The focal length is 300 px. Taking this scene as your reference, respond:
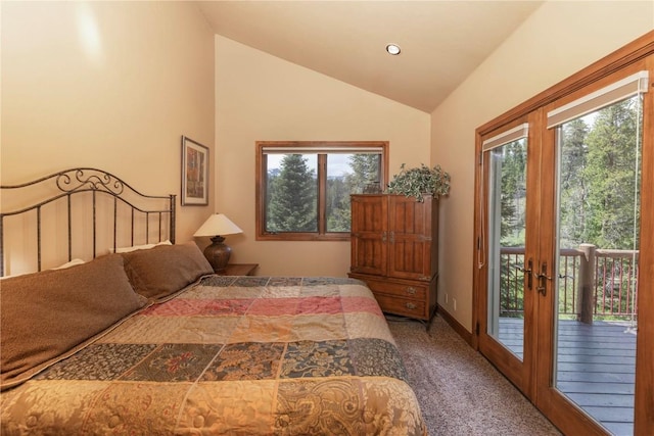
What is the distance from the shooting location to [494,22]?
2186mm

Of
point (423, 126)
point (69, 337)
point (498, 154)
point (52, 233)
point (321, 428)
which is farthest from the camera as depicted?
point (423, 126)

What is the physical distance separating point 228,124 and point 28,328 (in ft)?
11.1

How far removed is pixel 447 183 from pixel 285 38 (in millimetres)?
2485

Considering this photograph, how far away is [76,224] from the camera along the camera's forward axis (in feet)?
6.49

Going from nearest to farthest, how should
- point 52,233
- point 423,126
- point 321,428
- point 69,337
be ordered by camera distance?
point 321,428, point 69,337, point 52,233, point 423,126

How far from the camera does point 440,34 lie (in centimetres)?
245

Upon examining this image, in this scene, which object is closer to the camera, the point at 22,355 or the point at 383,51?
the point at 22,355

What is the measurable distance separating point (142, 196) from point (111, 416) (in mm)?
1995

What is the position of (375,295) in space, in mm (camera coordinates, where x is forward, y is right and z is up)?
(3508, 561, -898)

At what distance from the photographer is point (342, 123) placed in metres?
4.12

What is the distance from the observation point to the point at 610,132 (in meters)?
1.54

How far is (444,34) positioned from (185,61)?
8.54 ft

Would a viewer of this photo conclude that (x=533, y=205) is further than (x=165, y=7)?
No

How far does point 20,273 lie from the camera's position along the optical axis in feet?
5.33

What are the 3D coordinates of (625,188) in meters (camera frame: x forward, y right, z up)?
(1.45, 1.43, 0.14)

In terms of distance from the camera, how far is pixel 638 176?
1.38 m

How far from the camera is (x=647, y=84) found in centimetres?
130

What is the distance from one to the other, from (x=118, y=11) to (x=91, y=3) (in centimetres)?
27

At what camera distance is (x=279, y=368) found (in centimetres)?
118

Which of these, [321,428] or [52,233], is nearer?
[321,428]

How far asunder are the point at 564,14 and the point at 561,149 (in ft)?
2.51

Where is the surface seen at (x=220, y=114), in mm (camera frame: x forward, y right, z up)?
(4121, -1450, 1402)
